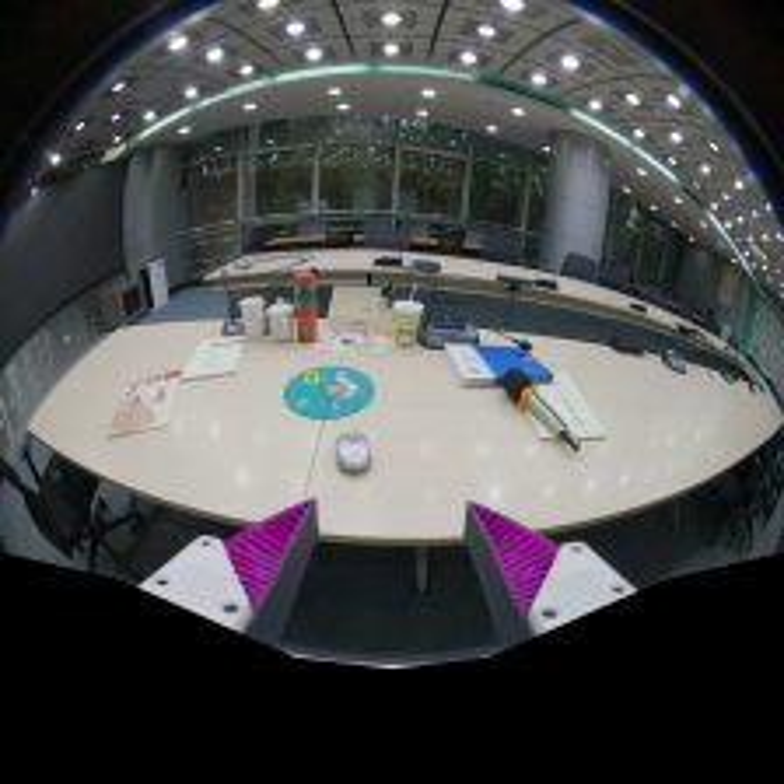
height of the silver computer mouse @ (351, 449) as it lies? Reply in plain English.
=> The silver computer mouse @ (351, 449) stands 30 millimetres high.
